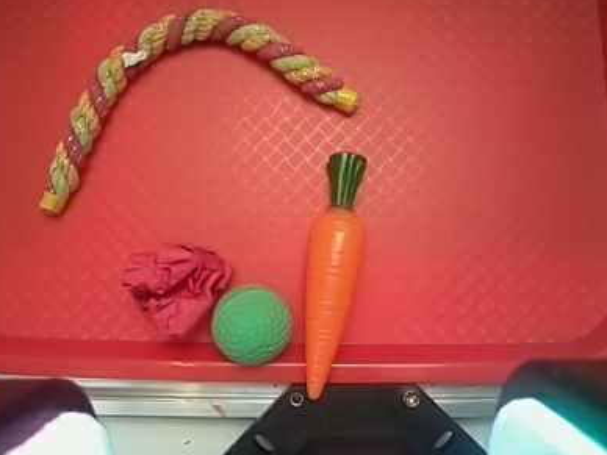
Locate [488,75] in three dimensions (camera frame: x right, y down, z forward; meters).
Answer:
(0.108, -0.088, 0.300)

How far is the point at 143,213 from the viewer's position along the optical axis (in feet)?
0.953

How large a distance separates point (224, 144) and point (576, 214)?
20.4 centimetres

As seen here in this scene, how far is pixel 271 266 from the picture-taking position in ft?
0.947

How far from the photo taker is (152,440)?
281mm

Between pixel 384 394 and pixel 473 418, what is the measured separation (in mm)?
59

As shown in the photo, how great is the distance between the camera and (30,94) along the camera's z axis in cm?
29.6

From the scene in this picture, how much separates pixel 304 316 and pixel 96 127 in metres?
0.158

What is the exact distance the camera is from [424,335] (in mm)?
286

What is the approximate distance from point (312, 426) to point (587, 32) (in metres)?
0.277

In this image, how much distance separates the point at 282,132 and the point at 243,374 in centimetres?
13.6

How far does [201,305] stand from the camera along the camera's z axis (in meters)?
0.261

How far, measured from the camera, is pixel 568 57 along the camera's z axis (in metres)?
0.302

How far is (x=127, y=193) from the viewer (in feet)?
0.956

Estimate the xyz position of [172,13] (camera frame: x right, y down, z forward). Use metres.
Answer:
(-0.078, -0.128, 0.301)

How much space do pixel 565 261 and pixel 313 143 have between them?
0.156m

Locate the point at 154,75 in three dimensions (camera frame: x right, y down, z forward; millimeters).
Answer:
(-87, -89, 297)

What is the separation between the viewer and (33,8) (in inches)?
11.87
